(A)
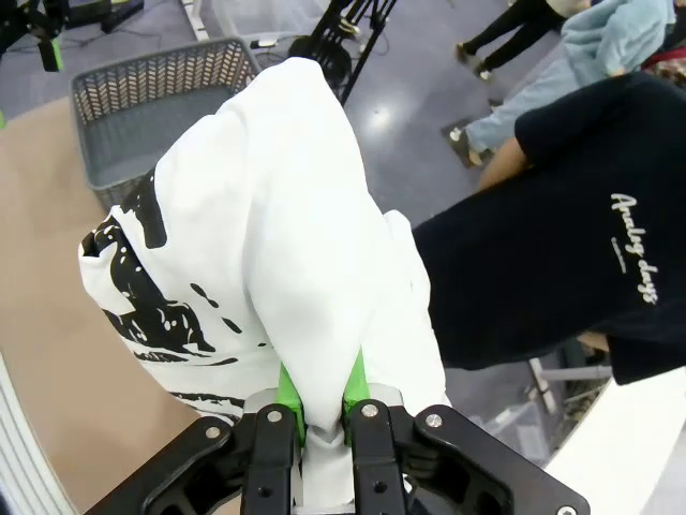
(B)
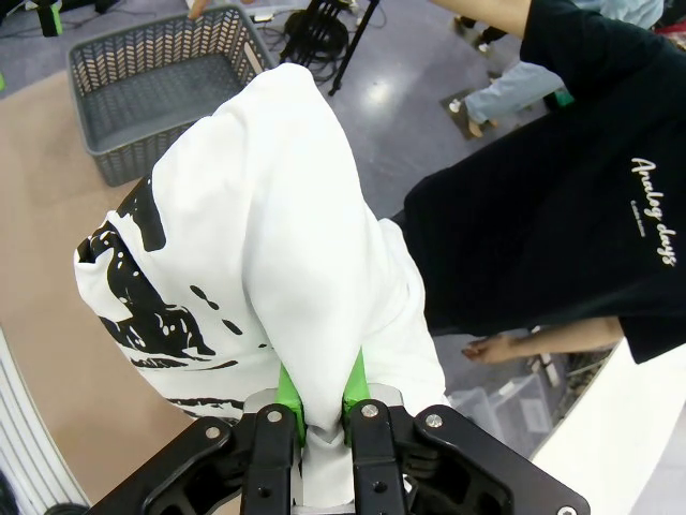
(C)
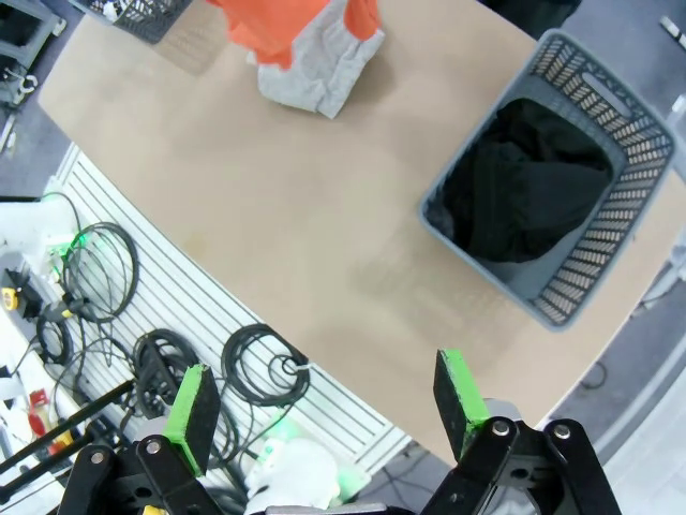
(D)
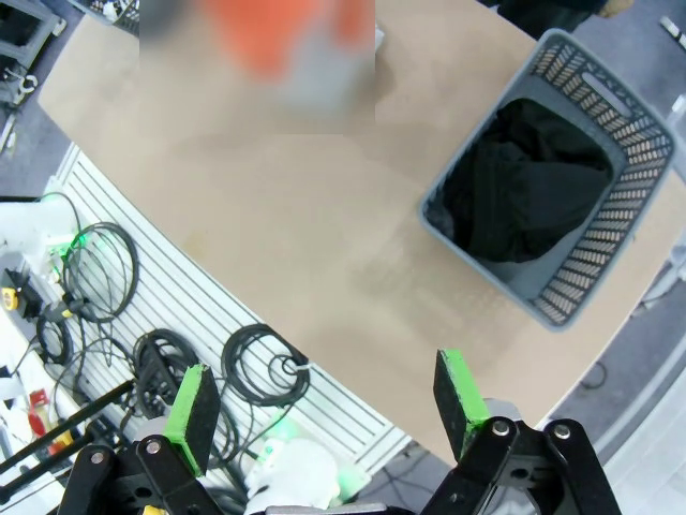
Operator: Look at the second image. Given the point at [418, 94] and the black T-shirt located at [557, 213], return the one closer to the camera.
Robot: The black T-shirt located at [557, 213]
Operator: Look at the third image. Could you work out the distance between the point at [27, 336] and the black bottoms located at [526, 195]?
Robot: Approximately 1.23 metres
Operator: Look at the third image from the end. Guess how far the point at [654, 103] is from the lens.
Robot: Approximately 0.34 metres
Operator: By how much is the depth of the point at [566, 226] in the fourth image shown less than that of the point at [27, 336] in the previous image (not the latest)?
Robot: 0.46 metres
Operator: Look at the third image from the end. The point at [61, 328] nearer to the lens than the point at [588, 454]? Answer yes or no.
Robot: Yes
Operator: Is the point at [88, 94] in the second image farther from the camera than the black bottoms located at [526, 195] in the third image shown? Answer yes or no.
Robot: Yes
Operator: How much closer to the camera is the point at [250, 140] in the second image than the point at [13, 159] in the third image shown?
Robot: 1.61 metres
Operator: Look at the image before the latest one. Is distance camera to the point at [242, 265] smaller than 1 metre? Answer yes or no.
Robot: Yes
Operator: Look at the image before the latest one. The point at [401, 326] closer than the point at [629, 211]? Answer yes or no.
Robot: No
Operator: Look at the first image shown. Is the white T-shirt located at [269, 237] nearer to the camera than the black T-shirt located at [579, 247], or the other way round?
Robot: The white T-shirt
